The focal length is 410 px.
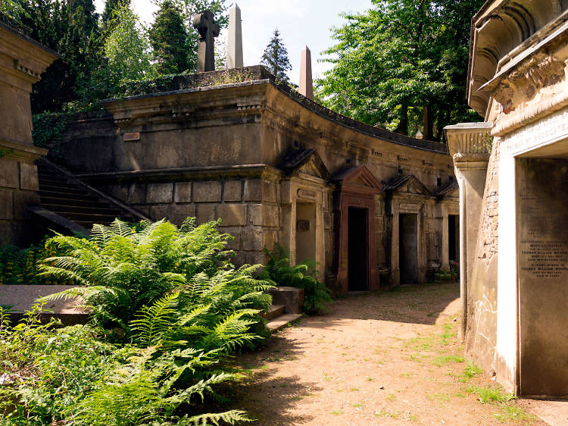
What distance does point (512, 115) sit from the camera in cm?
416

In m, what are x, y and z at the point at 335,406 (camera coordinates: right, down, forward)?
(0.47, 1.77, 3.73)

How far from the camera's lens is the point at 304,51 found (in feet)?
43.1

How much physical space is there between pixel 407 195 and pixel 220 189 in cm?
732

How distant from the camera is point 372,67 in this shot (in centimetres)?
1891

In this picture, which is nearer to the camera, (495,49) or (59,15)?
(495,49)

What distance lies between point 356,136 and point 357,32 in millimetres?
10381

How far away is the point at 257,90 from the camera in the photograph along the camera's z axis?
802 centimetres

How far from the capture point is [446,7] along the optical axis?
18.0 meters

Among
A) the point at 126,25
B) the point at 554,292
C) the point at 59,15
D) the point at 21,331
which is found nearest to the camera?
the point at 21,331

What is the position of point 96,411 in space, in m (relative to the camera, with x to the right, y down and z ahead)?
(-1.10, 1.17, 2.40)

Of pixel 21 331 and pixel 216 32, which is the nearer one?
pixel 21 331

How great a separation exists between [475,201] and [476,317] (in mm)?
1657

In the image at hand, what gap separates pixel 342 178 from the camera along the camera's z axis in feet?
34.9

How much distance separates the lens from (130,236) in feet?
15.7

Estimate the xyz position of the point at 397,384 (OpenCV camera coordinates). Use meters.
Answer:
(1.19, 1.80, 4.29)

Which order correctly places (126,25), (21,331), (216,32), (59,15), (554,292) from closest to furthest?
(21,331) → (554,292) → (216,32) → (59,15) → (126,25)

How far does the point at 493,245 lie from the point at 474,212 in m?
1.15

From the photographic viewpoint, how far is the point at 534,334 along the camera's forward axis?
3.87 meters

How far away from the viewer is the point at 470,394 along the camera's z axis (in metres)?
3.97

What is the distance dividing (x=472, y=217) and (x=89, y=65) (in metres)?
14.8

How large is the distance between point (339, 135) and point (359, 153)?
1245mm

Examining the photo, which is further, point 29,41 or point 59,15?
point 59,15
